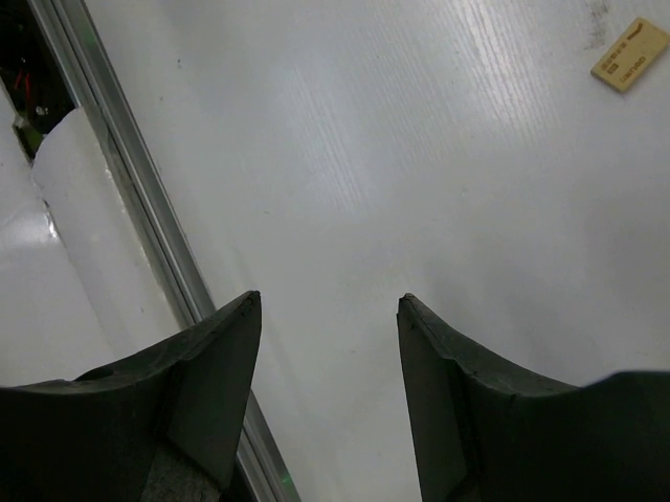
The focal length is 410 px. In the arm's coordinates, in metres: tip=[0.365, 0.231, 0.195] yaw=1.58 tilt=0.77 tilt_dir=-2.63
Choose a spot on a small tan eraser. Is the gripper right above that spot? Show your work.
Small tan eraser: pixel (643, 42)
Going straight down, the gripper lands at: (438, 228)
Gap right in the image ~ 0.110 m
Gap up in the image ~ 0.112 m
Image right, in the arm's axes = (cos(yaw), sin(yaw)) = (cos(1.58), sin(1.58)) = (-0.009, 1.000)
Image up, in the arm's axes = (-sin(yaw), cos(yaw)) = (-1.000, -0.009)
Move = gap right * image right + gap up * image up = 0.110 * (-0.009, 1.000) + 0.112 * (-1.000, -0.009) = (-0.113, 0.109) m
New position = tip + move = (0.365, 0.231) + (-0.113, 0.109) = (0.252, 0.340) m
Length of the move = sqrt((-0.113)**2 + 0.109**2) = 0.157 m
Lined up (within 0.02 m)? 0.157 >= 0.02, so no
